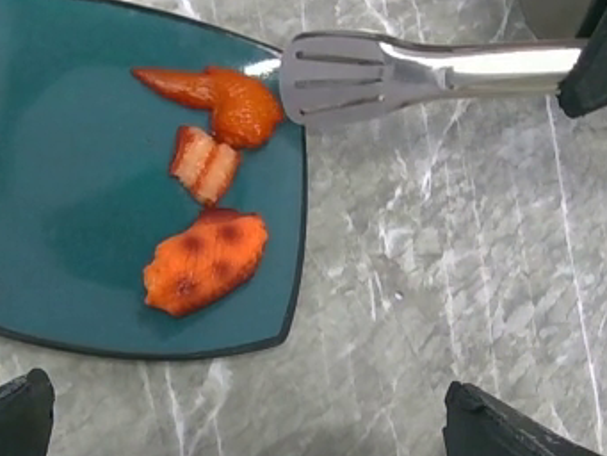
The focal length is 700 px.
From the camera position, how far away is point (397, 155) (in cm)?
44.8

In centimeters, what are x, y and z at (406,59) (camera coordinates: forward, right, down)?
(35.0, 4.9, -8.0)

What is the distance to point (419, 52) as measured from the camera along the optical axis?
352 millimetres

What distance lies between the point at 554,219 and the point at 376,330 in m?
0.163

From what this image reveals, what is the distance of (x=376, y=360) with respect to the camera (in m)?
0.402

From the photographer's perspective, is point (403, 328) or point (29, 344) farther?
point (403, 328)

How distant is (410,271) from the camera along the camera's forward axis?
428 mm

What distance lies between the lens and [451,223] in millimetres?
450

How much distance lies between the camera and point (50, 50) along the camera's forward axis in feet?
1.179

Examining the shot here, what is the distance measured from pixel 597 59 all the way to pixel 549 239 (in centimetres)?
17.3

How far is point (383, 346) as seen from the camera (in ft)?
1.333

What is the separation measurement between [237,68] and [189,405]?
0.608 feet

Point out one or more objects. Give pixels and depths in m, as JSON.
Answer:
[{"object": "teal plate", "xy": [54, 193], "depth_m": 0.343}, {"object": "orange-red chunk", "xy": [237, 105], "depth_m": 0.382}]

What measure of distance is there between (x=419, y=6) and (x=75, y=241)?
28.5 centimetres

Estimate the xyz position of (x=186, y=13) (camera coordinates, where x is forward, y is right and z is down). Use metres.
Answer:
(0.417, -0.068, -0.123)

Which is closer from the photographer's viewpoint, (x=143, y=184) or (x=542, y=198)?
(x=143, y=184)

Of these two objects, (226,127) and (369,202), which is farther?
(369,202)

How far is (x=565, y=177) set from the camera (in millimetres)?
499
